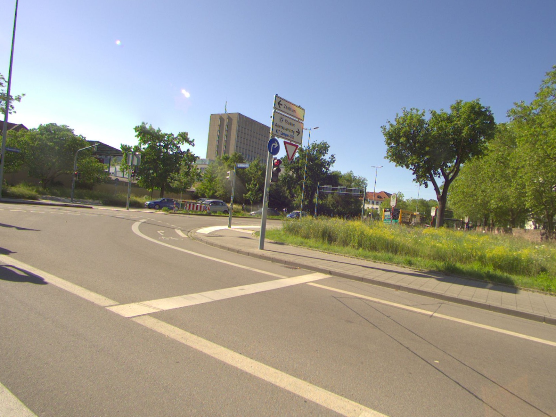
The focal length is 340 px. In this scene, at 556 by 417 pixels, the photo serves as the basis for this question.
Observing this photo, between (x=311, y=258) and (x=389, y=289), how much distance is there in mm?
3382

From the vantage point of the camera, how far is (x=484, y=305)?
7.34 m

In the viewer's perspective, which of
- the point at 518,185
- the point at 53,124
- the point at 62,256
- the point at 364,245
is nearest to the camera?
the point at 62,256

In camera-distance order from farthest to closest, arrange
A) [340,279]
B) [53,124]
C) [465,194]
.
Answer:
[465,194] → [53,124] → [340,279]

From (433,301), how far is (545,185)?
37008mm

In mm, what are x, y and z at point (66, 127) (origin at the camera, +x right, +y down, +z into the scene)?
(-26469, -9716, 45231)

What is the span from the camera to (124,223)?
54.0 feet

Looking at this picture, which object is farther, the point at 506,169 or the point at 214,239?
the point at 506,169

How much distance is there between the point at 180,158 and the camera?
57.0 meters

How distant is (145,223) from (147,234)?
3.66 metres

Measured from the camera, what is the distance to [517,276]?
10.7 m

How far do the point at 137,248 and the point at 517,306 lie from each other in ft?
32.9

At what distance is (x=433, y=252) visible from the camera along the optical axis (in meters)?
12.3

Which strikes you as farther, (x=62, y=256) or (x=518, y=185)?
(x=518, y=185)

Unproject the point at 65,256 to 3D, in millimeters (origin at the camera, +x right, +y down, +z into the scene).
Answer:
(-4684, 1024, 7901)

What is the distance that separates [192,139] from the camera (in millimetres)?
56384

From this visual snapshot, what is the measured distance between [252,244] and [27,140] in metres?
37.9

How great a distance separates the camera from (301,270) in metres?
9.70

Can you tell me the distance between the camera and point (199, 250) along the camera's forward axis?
11526 mm

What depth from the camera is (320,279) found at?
8.68 m

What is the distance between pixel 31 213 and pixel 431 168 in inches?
979

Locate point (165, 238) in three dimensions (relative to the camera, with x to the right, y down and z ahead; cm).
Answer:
(-424, 113, 1336)

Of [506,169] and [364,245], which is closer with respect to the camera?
[364,245]
